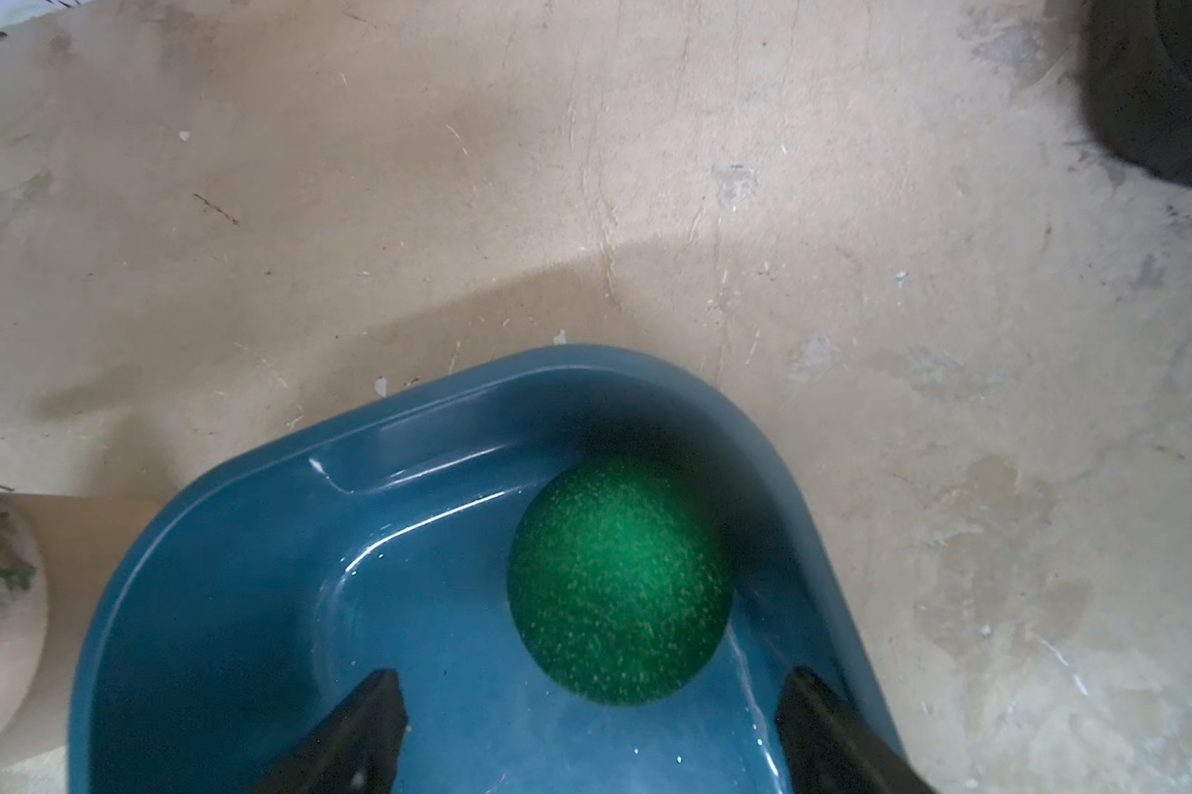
relative to the green glitter ball near (621, 580), is the round-cornered teal plastic bin near (317, 567) left or right in the picture? left
Does the green glitter ball near (621, 580) measure more than 2 centimeters in width? yes
If someone dragged the round-cornered teal plastic bin near (317, 567) to the green glitter ball near (621, 580), would that drag bring the object closer to the camera or farther from it? closer
